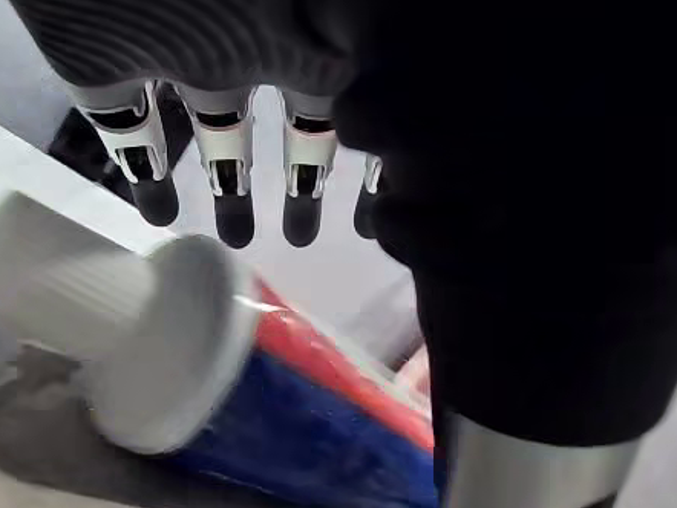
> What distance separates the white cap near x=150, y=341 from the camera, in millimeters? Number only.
57
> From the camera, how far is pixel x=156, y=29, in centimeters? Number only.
6.8
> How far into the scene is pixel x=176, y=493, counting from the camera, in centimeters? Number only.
6.2
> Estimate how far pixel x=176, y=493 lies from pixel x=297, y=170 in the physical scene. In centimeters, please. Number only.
11.6
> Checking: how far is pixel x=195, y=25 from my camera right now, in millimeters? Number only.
65
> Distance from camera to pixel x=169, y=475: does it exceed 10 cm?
Nope.
